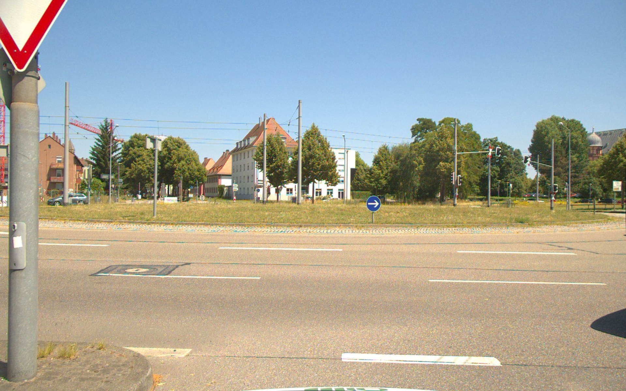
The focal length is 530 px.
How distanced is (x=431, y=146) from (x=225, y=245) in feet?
224

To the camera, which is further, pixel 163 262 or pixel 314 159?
pixel 314 159

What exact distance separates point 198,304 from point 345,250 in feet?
20.9

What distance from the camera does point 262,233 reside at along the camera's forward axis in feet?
56.6

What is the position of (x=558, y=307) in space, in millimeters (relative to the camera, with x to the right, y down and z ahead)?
(3194, 1462, 7000)

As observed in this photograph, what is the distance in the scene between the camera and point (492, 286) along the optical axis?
8.48 m

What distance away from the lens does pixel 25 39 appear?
382 cm

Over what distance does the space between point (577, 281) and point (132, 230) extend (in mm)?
14144

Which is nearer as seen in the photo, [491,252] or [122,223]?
[491,252]

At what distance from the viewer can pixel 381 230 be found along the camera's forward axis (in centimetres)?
1824

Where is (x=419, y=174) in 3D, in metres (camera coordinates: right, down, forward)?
(15.09, -2.58, 78.31)

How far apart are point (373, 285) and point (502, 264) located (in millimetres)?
3858

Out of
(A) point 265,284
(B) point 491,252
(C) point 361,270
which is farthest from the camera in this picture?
(B) point 491,252

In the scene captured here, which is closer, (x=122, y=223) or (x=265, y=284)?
(x=265, y=284)

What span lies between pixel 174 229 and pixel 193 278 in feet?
32.0

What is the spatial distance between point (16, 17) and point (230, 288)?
5.13m

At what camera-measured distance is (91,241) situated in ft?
47.8

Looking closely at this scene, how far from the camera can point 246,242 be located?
575 inches

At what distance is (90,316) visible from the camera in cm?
635

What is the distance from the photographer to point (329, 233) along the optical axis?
17520 mm

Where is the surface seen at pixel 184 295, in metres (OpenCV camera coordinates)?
(-1.95, 1.43, 7.65)

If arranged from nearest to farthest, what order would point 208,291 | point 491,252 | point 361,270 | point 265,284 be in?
1. point 208,291
2. point 265,284
3. point 361,270
4. point 491,252

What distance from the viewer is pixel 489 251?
1320cm
